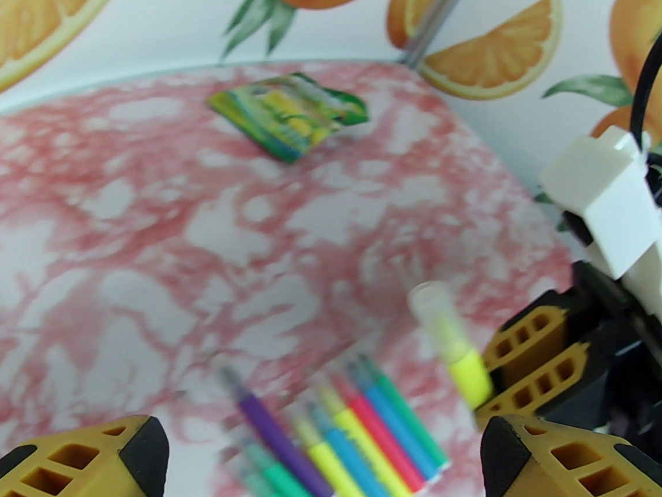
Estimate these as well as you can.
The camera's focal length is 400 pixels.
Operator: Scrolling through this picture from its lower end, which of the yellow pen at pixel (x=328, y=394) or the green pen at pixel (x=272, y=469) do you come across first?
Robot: the green pen
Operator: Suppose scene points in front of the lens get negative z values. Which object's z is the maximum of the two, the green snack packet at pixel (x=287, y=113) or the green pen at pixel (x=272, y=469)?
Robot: the green pen
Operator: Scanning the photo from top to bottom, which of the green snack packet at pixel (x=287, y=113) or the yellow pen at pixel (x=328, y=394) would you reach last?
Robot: the yellow pen
